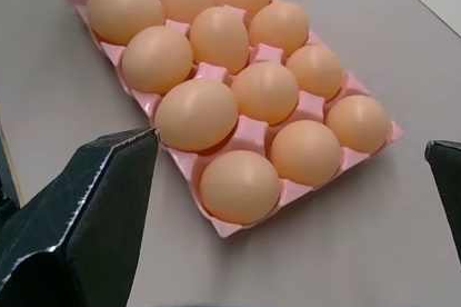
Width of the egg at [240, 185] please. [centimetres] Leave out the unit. 4.1
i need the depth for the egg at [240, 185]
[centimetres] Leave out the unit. 22.1
